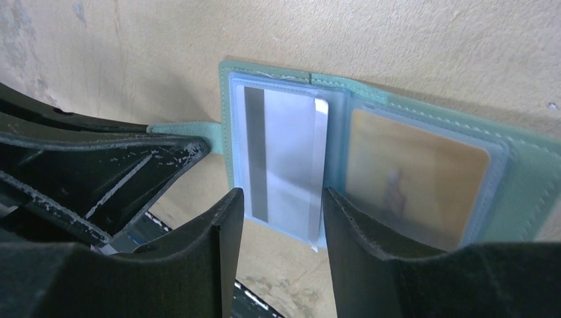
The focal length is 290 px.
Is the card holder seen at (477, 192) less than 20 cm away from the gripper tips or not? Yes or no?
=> yes
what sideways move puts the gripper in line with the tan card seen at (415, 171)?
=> 0.061 m to the right
